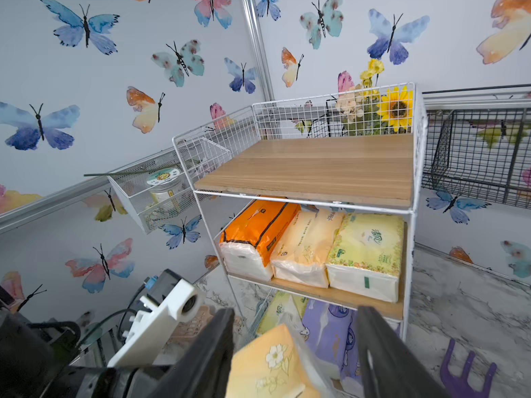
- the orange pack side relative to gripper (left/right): Left
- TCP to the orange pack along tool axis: 252mm
